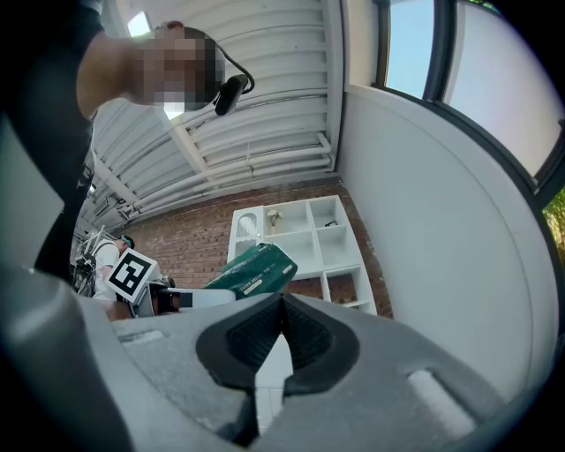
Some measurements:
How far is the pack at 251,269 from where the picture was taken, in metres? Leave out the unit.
0.201
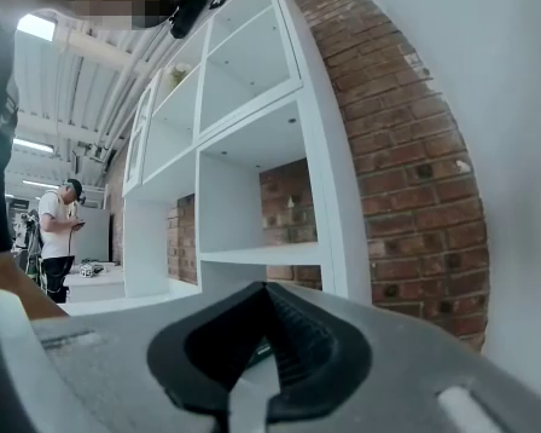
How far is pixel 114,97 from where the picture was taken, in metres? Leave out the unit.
1.359
